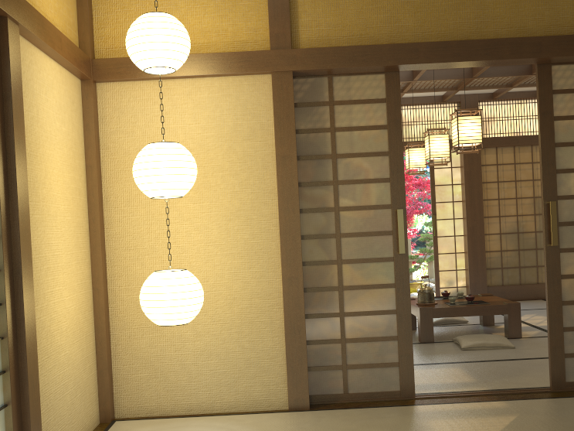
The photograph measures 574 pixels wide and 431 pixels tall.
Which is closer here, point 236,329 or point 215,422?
point 215,422

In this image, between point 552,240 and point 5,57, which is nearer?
point 5,57

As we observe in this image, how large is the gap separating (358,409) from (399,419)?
356mm

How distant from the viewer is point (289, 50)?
177 inches

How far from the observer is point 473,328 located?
750cm

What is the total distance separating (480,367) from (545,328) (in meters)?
2.12

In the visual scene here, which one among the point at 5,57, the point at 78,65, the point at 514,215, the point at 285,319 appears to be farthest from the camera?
the point at 514,215

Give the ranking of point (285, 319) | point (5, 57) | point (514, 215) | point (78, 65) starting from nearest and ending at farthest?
1. point (5, 57)
2. point (78, 65)
3. point (285, 319)
4. point (514, 215)

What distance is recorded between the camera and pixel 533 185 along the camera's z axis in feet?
32.6

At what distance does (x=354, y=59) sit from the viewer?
4511 mm

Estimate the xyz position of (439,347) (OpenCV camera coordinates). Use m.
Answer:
(1.45, 1.25, 6.48)

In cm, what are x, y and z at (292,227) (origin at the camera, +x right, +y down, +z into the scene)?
(4, 8, 450)

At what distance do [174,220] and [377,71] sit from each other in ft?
5.54

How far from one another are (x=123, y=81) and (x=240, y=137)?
859 millimetres

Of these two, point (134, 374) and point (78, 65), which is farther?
point (134, 374)

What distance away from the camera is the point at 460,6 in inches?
181

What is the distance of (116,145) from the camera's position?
4.55 m

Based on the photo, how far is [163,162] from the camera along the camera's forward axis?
3707mm

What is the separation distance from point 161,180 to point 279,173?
40.0 inches

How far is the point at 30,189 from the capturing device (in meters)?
3.44

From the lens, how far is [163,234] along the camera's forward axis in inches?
179

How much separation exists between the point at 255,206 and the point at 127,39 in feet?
4.43

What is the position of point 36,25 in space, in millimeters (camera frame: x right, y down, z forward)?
(-1261, -952, 3482)
